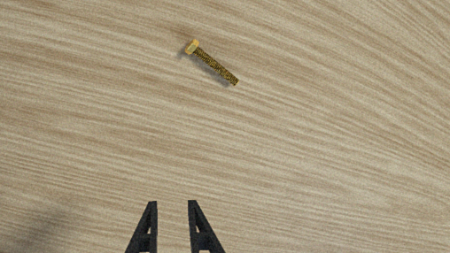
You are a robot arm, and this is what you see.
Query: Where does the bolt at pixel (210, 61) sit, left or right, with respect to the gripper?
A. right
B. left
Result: A.
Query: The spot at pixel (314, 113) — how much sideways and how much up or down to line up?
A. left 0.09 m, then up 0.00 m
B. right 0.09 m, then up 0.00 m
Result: B.
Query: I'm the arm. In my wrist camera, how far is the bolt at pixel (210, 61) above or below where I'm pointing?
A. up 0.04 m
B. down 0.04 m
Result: A.
